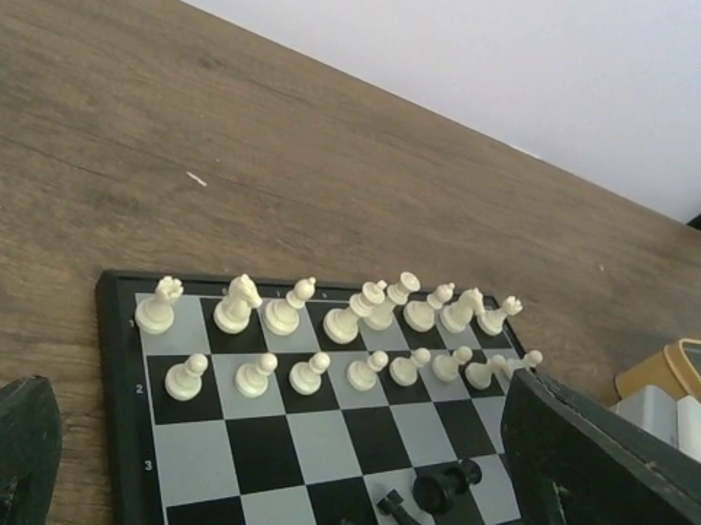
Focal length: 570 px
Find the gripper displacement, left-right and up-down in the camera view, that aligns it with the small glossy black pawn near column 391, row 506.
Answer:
Roughly 48mm to the right and 152mm down.
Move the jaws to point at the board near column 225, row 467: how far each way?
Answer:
Go 23mm to the left and 126mm down.
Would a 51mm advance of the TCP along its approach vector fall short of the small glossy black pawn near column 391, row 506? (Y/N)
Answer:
Y
